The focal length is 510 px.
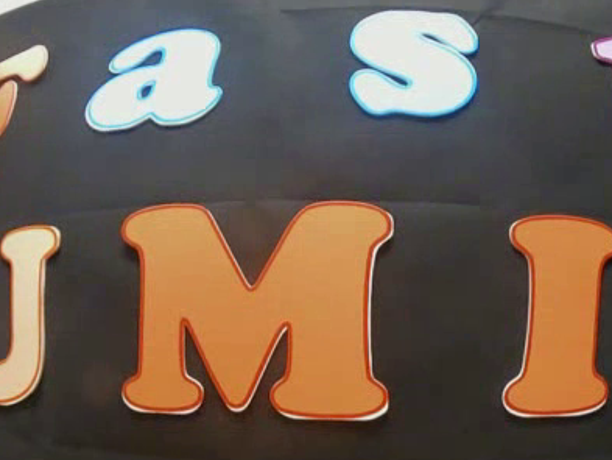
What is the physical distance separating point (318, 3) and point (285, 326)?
1.805 feet

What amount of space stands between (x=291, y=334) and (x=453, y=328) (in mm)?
201

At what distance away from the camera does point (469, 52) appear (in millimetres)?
668

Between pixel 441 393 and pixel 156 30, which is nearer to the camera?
pixel 441 393

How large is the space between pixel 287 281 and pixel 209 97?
31.9cm

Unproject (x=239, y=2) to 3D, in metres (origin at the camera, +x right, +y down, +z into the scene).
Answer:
(-0.113, -0.422, 0.718)

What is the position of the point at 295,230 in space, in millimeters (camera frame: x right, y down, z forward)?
(-14, -1, 621)

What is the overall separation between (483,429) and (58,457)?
23.86 inches

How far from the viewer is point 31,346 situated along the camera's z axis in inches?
24.63

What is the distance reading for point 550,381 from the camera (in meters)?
0.561

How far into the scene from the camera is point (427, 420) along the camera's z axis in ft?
1.843

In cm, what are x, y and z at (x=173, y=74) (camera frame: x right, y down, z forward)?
(-19.5, -27.2, 69.5)

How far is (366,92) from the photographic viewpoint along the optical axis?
0.657 m

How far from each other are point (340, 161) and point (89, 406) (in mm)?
501

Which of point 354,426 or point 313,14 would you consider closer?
point 354,426

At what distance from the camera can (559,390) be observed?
55.7 cm

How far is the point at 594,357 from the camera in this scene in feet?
1.851

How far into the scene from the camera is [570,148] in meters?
0.628

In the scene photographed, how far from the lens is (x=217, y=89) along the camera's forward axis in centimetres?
68.1

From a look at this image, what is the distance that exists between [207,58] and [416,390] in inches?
23.71
